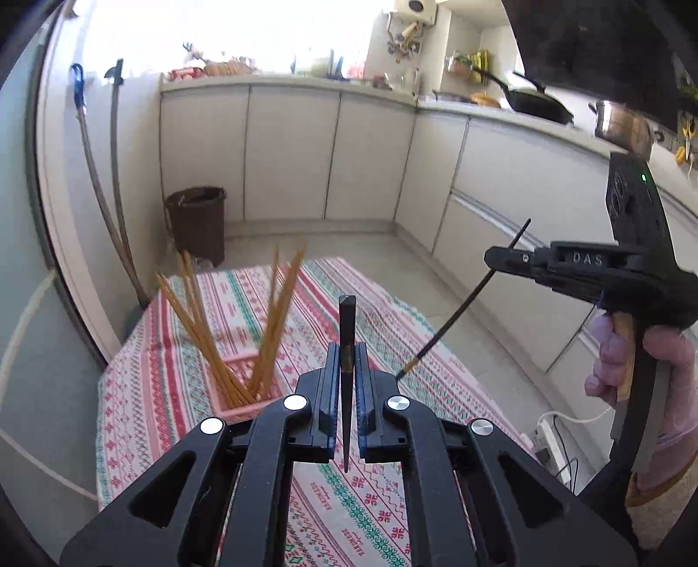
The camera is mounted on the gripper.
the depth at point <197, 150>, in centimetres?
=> 91.5 cm from the camera.
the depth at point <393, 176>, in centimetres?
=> 130.2 cm from the camera.
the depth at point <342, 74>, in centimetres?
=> 132.7 cm from the camera.
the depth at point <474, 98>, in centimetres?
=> 108.0 cm from the camera.
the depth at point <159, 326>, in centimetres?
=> 40.7 cm from the camera.
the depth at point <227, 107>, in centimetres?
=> 85.1 cm from the camera.
